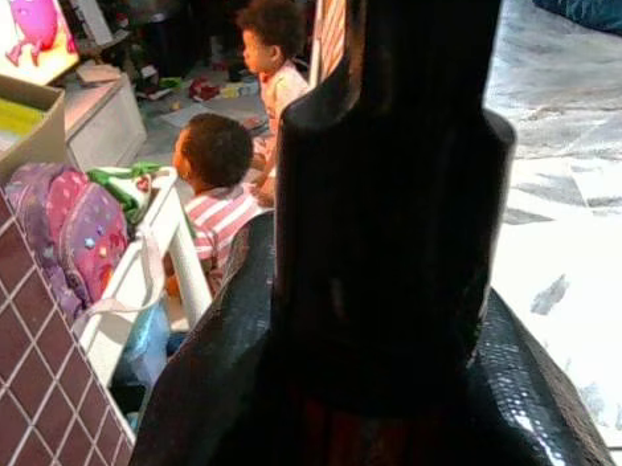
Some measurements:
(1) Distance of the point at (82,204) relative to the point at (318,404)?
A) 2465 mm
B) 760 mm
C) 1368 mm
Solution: B
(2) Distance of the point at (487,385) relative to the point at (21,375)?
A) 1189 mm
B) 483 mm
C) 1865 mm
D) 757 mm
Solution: B
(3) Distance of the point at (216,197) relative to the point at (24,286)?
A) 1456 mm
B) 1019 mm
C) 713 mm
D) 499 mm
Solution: C
